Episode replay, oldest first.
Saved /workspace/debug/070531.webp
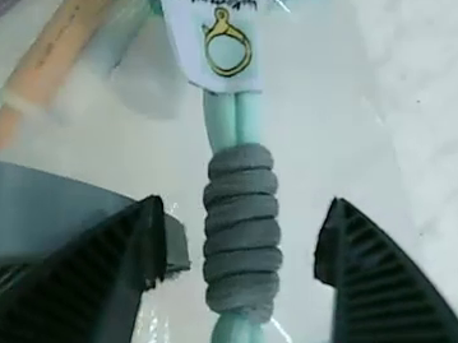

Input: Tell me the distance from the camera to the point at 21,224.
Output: 11.5 centimeters.
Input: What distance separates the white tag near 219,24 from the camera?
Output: 13.9 centimeters.
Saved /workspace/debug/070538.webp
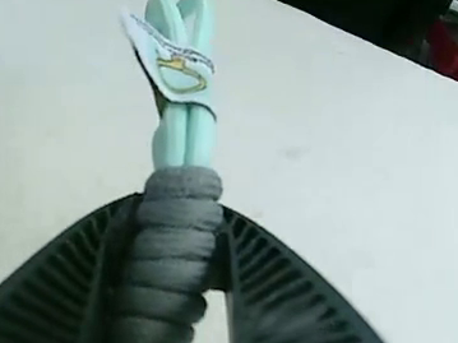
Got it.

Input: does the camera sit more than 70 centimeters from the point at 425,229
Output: No.
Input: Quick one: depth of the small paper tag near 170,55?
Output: 14.8 centimeters.
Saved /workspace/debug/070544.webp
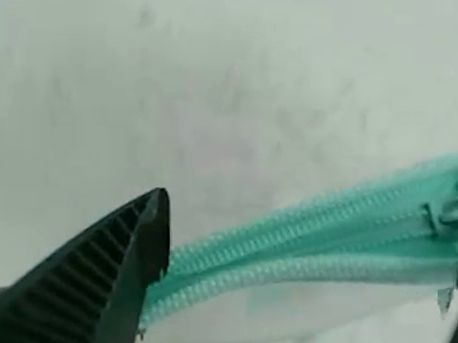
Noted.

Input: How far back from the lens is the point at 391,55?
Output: 33.4 centimeters.
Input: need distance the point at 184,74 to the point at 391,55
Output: 12.1 centimeters.
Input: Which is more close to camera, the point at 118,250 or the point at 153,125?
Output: The point at 118,250.
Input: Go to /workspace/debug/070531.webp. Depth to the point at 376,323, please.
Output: 9.7 centimeters.
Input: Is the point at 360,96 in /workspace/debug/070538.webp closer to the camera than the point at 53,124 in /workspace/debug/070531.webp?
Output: No.
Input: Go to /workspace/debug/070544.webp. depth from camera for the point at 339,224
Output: 15.7 centimeters.
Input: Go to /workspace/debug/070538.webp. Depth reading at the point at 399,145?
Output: 45.2 centimeters.
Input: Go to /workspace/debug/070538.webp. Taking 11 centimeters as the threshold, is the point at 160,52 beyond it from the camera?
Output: Yes.
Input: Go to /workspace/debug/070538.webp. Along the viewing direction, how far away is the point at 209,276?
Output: 11.9 centimeters.
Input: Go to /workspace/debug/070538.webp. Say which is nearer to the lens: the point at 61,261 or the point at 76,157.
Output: The point at 61,261.
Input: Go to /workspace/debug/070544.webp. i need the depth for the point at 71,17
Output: 35.7 centimeters.
